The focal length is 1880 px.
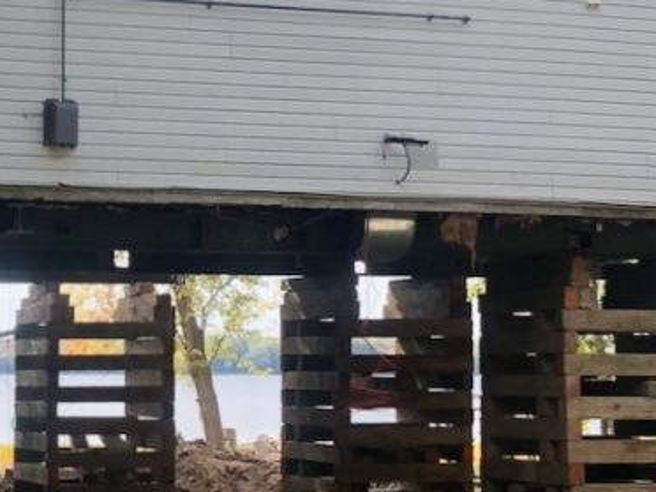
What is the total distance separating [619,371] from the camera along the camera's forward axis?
1612cm

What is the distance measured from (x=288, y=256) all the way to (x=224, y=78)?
340 centimetres

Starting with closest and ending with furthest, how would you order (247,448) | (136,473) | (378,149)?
(378,149), (136,473), (247,448)

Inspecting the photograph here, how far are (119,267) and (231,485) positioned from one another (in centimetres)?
409

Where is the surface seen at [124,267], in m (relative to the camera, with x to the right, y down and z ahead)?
(-1.90, 0.20, 17.53)

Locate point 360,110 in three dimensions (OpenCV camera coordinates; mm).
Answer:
(257, -1077, 14952)

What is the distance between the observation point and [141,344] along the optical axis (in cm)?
1786

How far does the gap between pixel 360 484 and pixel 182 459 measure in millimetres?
5494

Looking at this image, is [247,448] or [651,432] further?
[247,448]

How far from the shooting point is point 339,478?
16.5 meters

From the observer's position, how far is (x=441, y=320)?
669 inches

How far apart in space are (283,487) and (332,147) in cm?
396

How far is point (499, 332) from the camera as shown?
17101 mm

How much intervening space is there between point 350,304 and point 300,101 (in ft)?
8.51

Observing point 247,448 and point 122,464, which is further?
point 247,448

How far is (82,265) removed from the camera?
661 inches

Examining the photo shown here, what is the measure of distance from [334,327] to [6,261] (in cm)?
298

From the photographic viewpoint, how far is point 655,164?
52.4ft

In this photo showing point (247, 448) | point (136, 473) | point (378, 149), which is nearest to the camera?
point (378, 149)

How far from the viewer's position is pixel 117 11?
14.2 metres

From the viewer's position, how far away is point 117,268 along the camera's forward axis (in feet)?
56.8

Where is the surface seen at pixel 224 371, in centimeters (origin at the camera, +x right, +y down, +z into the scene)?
(-244, 296, 4458)

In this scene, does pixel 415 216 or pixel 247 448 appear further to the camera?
pixel 247 448
